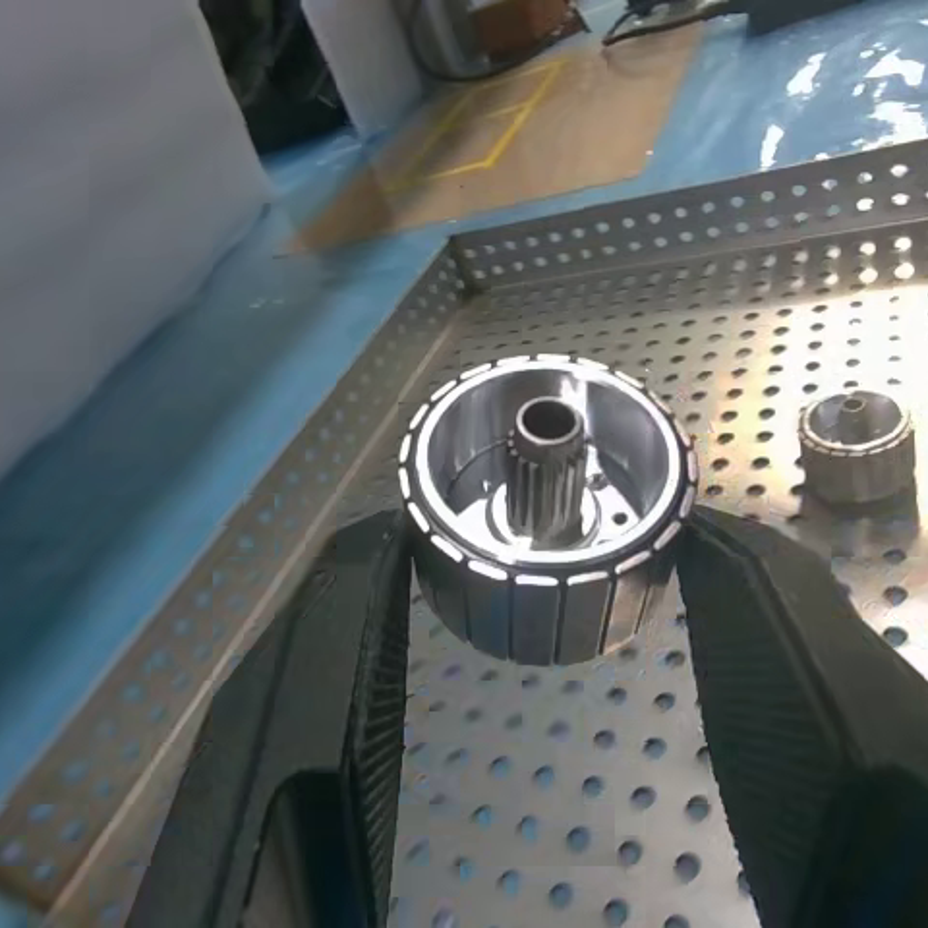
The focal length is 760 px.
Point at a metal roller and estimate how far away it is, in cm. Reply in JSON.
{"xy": [548, 472], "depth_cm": 9.5}
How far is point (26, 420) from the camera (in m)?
0.552
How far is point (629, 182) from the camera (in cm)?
53.0
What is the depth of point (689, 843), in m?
0.189
